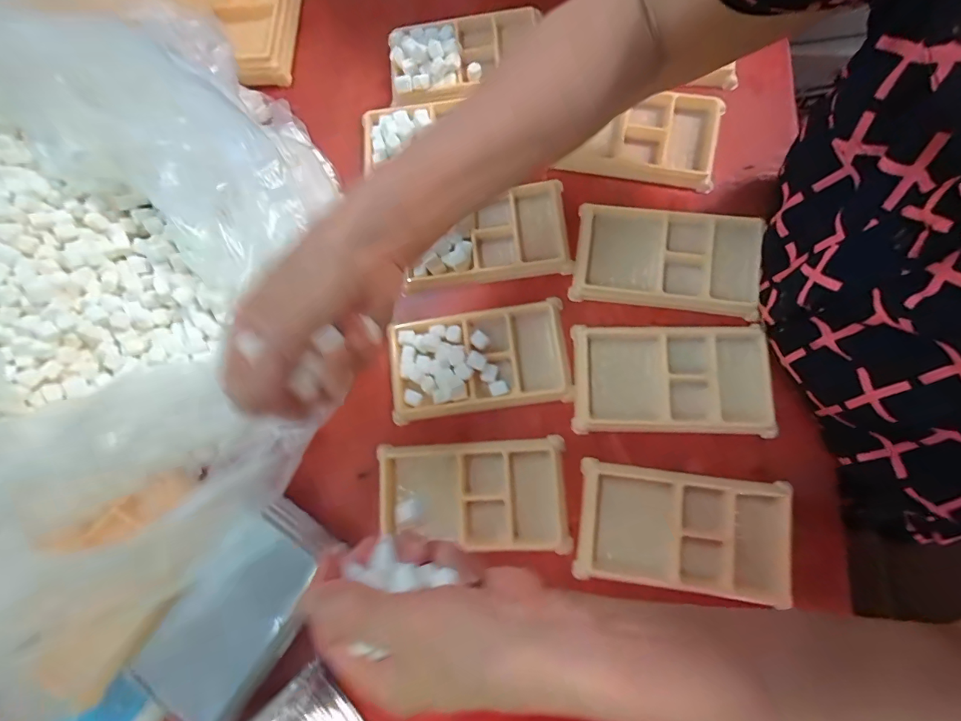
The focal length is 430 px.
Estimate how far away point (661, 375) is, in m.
0.306
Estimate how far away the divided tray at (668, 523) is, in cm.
29.7
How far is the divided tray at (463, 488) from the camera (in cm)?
31.3
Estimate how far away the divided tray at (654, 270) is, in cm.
33.1
